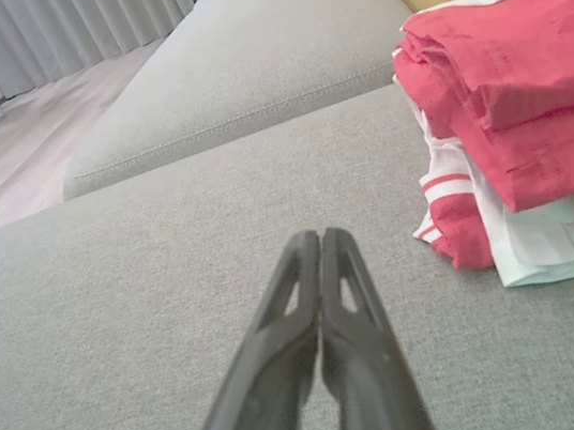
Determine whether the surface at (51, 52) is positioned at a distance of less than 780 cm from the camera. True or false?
true
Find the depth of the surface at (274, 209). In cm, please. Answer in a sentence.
From where the picture was taken, the surface at (274, 209) is about 32.7 cm away.
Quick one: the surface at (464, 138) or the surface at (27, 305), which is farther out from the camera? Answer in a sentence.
Of the surface at (27, 305) and the surface at (464, 138), the more distant from the viewpoint is the surface at (27, 305).
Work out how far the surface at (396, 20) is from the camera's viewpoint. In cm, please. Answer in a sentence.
Along the camera's viewing axis, the surface at (396, 20) is 72.4 cm out.
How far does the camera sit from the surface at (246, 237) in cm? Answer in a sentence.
In camera coordinates, the surface at (246, 237) has a depth of 31.3 cm.
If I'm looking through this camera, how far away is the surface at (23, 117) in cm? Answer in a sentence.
Measured from the camera, the surface at (23, 117) is 319.9 cm away.
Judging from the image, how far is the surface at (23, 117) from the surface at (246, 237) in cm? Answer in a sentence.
Between the surface at (23, 117) and the surface at (246, 237), the distance is 333.0 cm.
